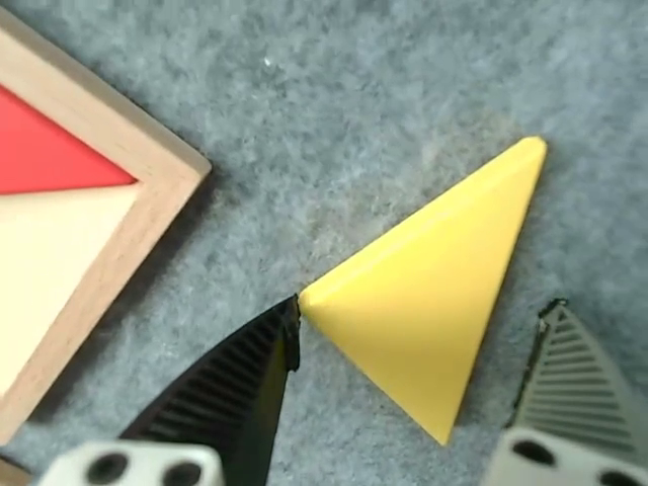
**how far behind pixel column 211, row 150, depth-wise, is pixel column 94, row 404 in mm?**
42

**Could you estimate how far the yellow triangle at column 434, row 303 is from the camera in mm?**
112

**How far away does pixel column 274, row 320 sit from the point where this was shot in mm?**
114

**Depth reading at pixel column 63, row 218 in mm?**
112

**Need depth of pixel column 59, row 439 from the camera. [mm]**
157

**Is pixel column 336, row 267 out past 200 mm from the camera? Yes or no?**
no

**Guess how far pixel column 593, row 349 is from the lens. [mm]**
95

